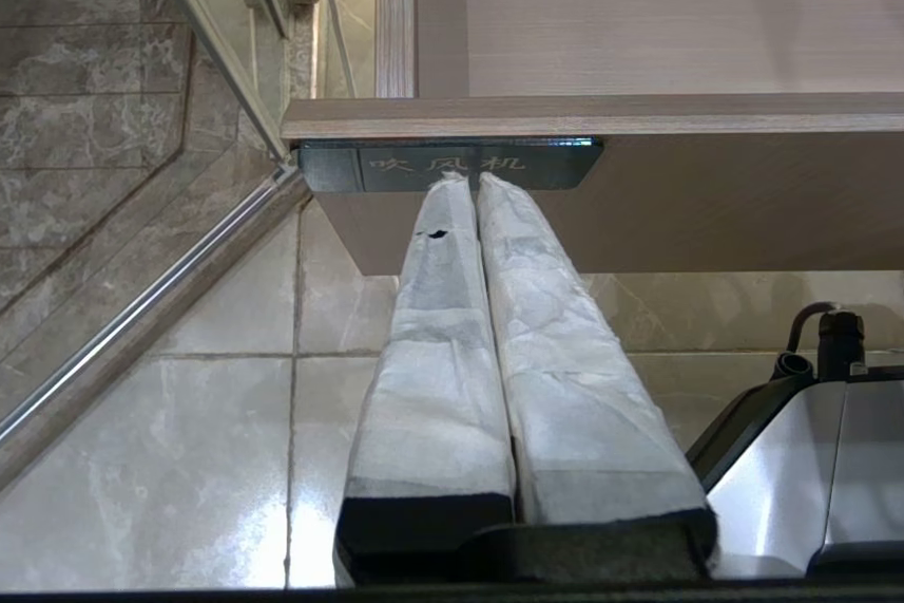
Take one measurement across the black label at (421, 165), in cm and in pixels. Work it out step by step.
True span ~ 9.5 cm
Edges: (301, 167), (596, 163)
Span in pixels = sqrt((596 - 301)**2 + (167 - 163)**2) = 295 px
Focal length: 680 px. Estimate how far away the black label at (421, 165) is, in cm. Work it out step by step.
Depth = focal length * true span / span in pixels = 680 * 9.5 / 295 = 21.9 cm
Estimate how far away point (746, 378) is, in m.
0.618
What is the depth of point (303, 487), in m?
0.595
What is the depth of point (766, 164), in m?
0.226
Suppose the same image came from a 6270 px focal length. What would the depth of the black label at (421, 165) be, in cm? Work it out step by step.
Depth = focal length * true span / span in pixels = 6270 * 9.5 / 295 = 201.9 cm
